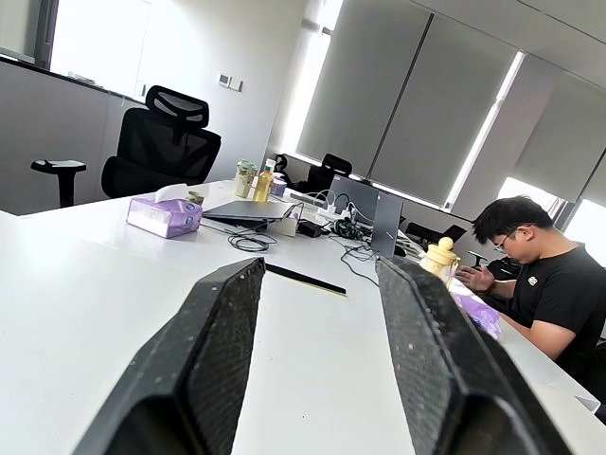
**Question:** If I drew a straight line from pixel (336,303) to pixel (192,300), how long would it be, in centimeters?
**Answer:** 53.8 cm

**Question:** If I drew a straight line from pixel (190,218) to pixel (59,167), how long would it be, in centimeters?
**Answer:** 82.6 cm

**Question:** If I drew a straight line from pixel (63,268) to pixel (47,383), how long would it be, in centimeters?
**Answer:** 20.5 cm

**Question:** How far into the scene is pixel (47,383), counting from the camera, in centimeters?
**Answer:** 24.5 cm

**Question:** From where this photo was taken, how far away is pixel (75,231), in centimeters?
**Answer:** 49.5 cm

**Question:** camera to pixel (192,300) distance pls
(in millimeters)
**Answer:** 68 mm

